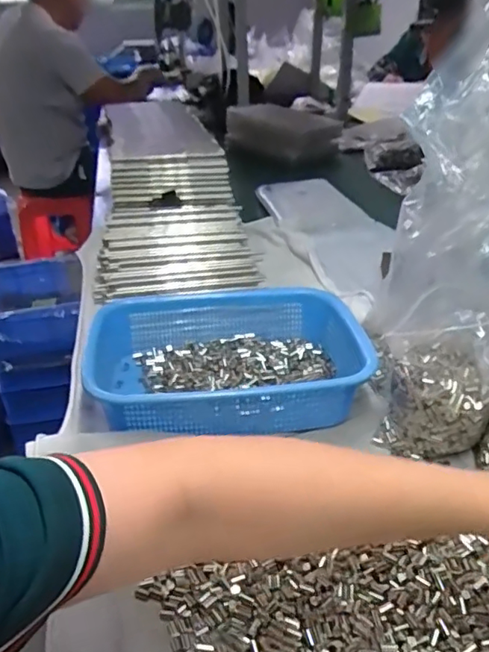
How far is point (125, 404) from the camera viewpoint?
489 millimetres

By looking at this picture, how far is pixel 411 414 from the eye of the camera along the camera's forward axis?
0.505 metres

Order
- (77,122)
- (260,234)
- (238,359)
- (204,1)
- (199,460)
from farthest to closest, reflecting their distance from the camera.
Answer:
1. (204,1)
2. (77,122)
3. (260,234)
4. (238,359)
5. (199,460)

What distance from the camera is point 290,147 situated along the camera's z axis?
4.380ft

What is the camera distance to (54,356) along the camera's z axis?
48.22 inches

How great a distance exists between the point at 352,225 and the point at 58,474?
0.858 meters

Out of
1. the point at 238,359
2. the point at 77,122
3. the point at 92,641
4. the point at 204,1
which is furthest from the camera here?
the point at 204,1

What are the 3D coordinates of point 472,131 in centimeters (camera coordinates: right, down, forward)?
(20.1, -17.1, 51.1)

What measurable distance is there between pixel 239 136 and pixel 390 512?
1160 mm

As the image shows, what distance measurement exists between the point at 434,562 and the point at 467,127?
366 millimetres

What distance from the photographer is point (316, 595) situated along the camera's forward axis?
1.252 feet

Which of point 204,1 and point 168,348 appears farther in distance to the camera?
point 204,1

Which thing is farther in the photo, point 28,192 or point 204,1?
point 204,1

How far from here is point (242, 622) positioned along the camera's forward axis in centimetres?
37.1

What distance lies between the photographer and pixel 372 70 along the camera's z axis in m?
2.041

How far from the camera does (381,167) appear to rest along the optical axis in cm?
126.2

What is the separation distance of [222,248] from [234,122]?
59.5 centimetres

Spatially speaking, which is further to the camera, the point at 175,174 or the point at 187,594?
the point at 175,174

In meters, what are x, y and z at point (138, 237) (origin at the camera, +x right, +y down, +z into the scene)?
(-0.158, -0.131, 0.832)

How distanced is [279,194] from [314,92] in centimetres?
83.5

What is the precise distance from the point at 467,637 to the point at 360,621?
0.069 m

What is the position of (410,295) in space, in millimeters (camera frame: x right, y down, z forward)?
(188, -34, 641)

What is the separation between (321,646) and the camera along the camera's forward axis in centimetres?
35.5
